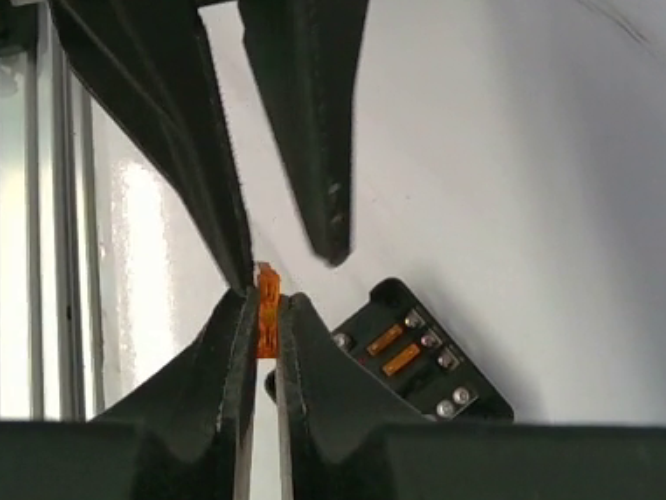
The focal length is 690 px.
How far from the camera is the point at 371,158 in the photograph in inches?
15.57

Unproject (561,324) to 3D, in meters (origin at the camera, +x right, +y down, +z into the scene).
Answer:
(0.115, 0.037, 0.357)

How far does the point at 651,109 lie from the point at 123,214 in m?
0.30

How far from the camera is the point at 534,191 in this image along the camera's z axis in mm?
376

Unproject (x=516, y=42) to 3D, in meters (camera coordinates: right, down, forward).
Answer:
(0.106, -0.120, 0.401)

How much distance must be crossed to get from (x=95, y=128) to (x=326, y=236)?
0.32 meters

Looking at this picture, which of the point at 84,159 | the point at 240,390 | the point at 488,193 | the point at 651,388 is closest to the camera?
the point at 240,390

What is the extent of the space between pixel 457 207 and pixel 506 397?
0.10 metres

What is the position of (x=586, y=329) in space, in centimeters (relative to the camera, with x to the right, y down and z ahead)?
(12.6, 3.9, 35.5)

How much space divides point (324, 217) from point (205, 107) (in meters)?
0.04

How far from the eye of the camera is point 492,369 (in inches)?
14.00

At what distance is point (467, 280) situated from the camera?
0.37 meters

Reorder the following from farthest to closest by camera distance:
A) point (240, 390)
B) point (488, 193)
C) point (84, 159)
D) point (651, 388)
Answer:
point (84, 159) > point (488, 193) > point (651, 388) > point (240, 390)

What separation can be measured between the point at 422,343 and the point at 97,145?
24.0 cm

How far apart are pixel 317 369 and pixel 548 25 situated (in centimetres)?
35.9

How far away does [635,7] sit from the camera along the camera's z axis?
39.6cm

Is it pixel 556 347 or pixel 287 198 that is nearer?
pixel 556 347

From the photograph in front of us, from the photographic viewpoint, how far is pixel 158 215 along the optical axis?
1.325ft

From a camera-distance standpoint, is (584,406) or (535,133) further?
(535,133)

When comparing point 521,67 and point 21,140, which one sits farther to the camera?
point 21,140

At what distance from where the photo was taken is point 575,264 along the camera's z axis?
1.193 feet

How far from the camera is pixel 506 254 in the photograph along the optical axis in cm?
37.0

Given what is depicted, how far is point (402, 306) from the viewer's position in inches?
13.56
